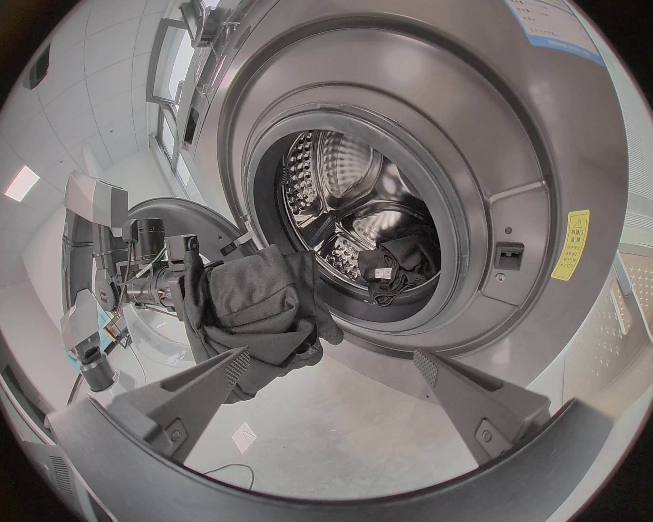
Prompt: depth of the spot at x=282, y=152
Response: 21.9 centimeters

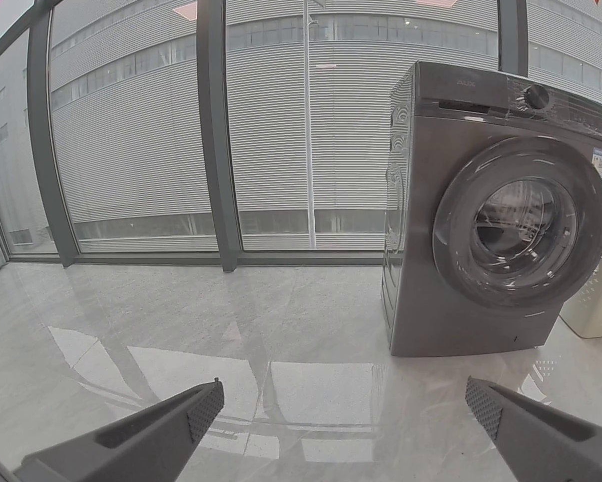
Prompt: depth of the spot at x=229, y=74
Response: 119.1 centimeters

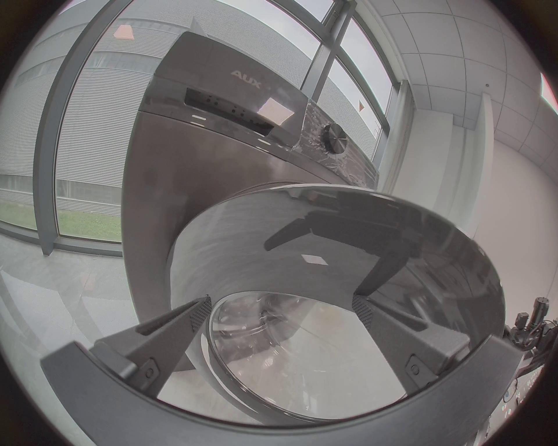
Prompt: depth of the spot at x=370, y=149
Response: 169.6 centimeters

